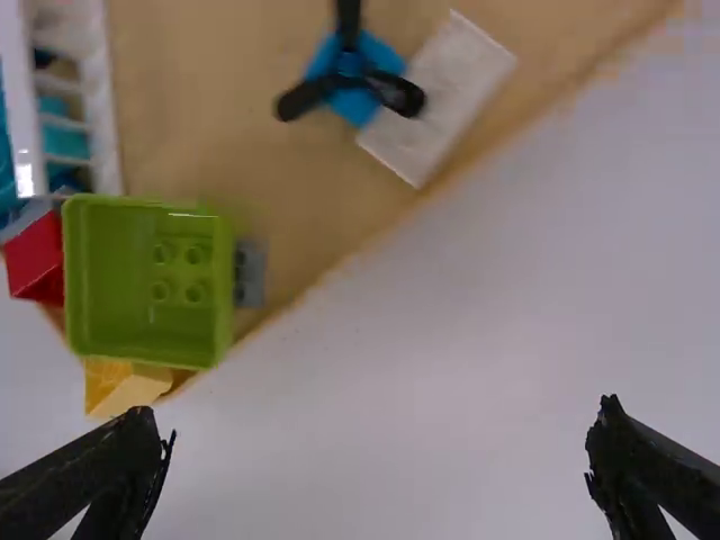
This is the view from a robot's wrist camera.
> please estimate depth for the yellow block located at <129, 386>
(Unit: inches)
7.4 in
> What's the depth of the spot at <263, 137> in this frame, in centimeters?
20.0 cm
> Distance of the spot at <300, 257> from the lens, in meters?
0.202 m
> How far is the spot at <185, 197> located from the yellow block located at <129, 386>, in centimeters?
8.9 cm
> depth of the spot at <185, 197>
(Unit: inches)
8.2 in
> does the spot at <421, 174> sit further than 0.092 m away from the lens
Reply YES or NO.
YES
